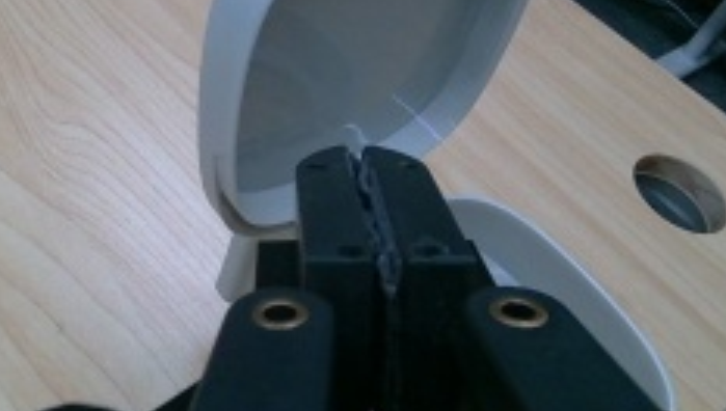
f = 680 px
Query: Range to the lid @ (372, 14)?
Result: About 141 mm.
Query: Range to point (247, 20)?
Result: About 88 mm.
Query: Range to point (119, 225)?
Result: About 252 mm.
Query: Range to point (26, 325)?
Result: About 220 mm.
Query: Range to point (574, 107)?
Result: About 370 mm.
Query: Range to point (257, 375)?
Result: About 63 mm.
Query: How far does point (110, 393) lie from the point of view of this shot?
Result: About 216 mm.
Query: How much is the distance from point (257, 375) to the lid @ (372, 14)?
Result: About 97 mm.
